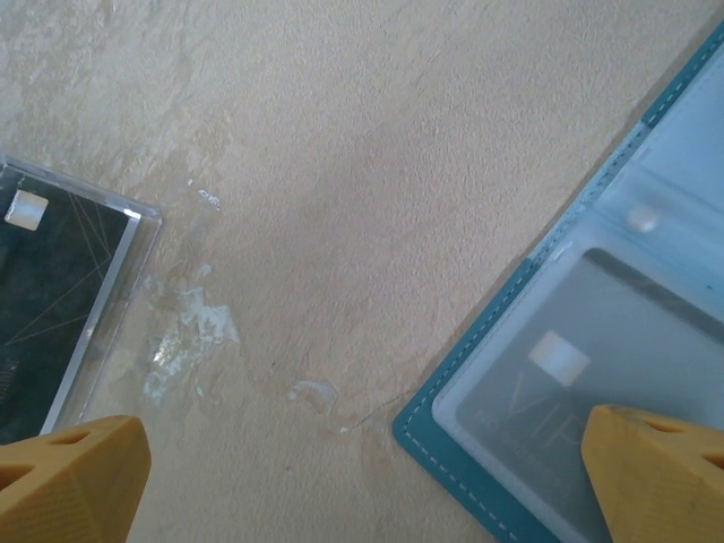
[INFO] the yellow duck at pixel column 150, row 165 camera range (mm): not in this picture
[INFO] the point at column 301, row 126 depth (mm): 148
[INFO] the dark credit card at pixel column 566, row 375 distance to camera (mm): 101
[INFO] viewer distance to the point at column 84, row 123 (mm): 187
